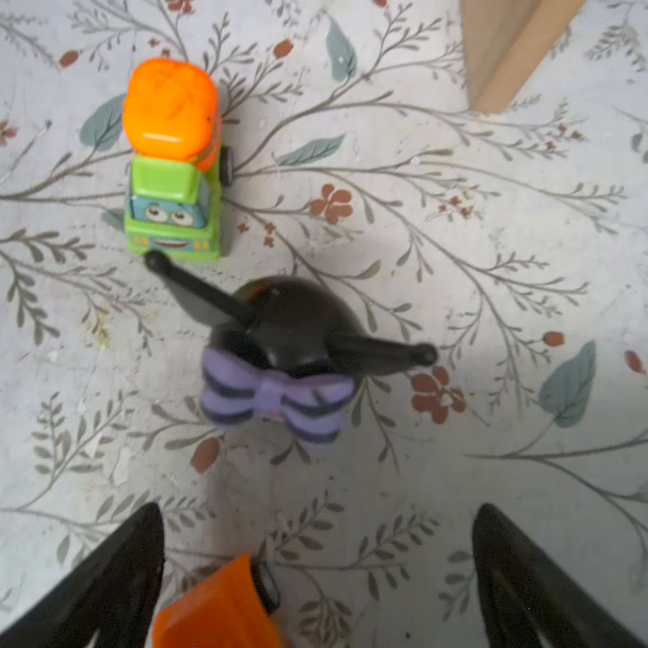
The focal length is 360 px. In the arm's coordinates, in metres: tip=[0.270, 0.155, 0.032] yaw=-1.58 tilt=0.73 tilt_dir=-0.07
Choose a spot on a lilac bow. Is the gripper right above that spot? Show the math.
Lilac bow: at (270, 393)
Spot straight below the gripper: (312, 502)
Gap right in the picture ≈ -0.010 m
Gap up in the picture ≈ 0.028 m
Picture right, in the arm's axes = (cos(yaw), sin(yaw)) = (cos(-1.58), sin(-1.58)) = (-0.009, -1.000)
Picture up, in the arm's axes = (-sin(yaw), cos(yaw)) = (1.000, -0.009)
Move = gap right * picture right + gap up * picture up = -0.010 * (-0.009, -1.000) + 0.028 * (1.000, -0.009) = (0.028, 0.010) m
New position = tip + move = (0.270, 0.155) + (0.028, 0.010) = (0.298, 0.165) m
Distance to move = sqrt(0.028^2 + 0.010^2) = 0.030 m
Lined up (within 0.02 m)? 0.030 >= 0.02, so no
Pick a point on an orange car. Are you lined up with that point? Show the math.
Orange car: at (221, 608)
Spot straight below the gripper: (312, 502)
Gap right in the picture ≈ -0.023 m
Gap up in the picture ≈ -0.018 m
Picture right, in the arm's axes = (cos(yaw), sin(yaw)) = (cos(-1.58), sin(-1.58)) = (-0.009, -1.000)
Picture up, in the arm's axes = (-sin(yaw), cos(yaw)) = (1.000, -0.009)
Move = gap right * picture right + gap up * picture up = -0.023 * (-0.009, -1.000) + (-0.018) * (1.000, -0.009) = (-0.018, 0.023) m
New position = tip + move = (0.270, 0.155) + (-0.018, 0.023) = (0.252, 0.178) m
Distance to move = sqrt((-0.018)^2 + 0.023^2) = 0.029 m
Lined up (within 0.02 m)? 0.029 >= 0.02, so no
